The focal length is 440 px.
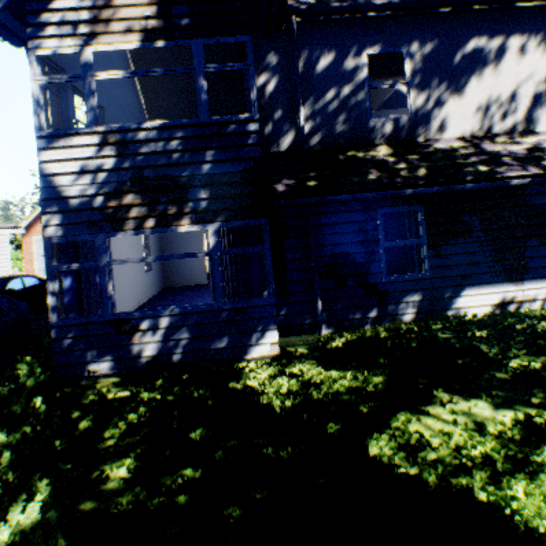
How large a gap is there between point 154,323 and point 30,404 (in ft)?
7.31

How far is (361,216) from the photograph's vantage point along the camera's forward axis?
9459 millimetres

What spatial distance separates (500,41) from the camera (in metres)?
9.09

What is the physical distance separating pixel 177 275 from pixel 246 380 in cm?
1265

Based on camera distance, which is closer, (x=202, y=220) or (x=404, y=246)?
(x=202, y=220)

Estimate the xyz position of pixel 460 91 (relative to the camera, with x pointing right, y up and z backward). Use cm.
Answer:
(416, 405, -920)

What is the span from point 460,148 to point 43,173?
8.31m

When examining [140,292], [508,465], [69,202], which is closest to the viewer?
[508,465]

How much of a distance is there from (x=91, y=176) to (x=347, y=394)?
586 cm

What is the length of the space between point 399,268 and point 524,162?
335 centimetres

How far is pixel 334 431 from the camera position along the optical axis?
5.72 m

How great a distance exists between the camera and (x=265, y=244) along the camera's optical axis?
8316 mm

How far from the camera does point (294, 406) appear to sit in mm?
6611

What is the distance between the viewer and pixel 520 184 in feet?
26.5

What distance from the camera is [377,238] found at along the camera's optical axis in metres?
9.53

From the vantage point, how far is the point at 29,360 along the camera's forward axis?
890cm

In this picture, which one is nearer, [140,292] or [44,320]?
[140,292]

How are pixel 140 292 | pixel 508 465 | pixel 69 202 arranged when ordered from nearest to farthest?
pixel 508 465, pixel 69 202, pixel 140 292

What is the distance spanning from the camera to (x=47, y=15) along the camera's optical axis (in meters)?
7.64

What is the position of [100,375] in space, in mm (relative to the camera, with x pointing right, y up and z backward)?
(-3200, -1835, -8598)

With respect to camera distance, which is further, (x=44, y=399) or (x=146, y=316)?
(x=146, y=316)

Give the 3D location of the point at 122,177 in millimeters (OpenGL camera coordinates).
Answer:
(-2802, 1805, -8063)

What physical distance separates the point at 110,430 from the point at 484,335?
6.60m
